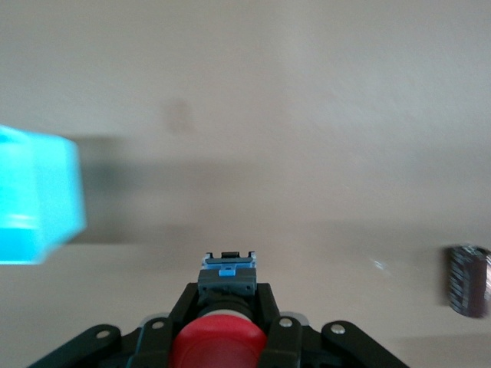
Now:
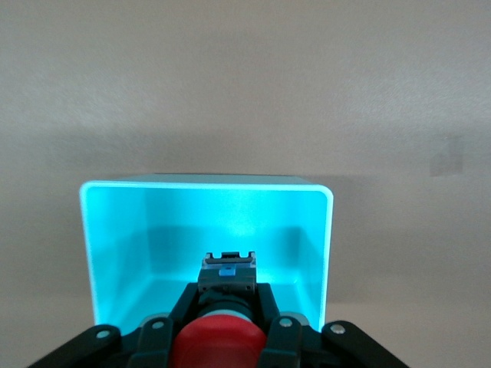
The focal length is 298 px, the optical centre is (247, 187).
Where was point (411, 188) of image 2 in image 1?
[148, 140]
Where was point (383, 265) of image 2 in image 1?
[139, 207]
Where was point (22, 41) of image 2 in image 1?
out of view
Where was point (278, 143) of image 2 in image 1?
[39, 108]
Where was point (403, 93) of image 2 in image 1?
[127, 62]
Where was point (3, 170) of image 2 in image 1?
out of view
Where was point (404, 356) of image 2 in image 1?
[172, 288]
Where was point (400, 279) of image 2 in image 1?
[155, 219]
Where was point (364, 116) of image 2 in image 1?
[101, 83]
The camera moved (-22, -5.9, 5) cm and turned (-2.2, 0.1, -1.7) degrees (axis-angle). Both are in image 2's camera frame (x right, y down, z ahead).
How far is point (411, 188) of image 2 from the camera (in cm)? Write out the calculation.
Match in image 1: (148, 140)
Lens distortion: small
Corrected for the turn = (148, 140) rotated by (2.2, -0.1, 1.7) degrees = (148, 125)
Disparity in x = 148 − 411 = -263 px
Pixels from centre = 148 − 247 = -99 px
Depth = (focal length × move right − pixels from centre × move ahead) / disparity = (298 × (-22) − (-99) × 5) / (-263) = (-6556 − (-495)) / (-263) = -6061 / (-263) = 23.0 cm
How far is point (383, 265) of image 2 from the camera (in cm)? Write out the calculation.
Match in image 1: (139, 207)
Lens distortion: small
Corrected for the turn = (139, 207) rotated by (2.2, -0.1, 1.7) degrees = (138, 192)
Disparity in x = 138 − 383 = -245 px
Pixels from centre = 138 − 247 = -109 px
Depth = (focal length × move right − pixels from centre × move ahead) / disparity = (298 × (-22) − (-109) × 5) / (-245) = (-6556 − (-545)) / (-245) = -6011 / (-245) = 24.5 cm
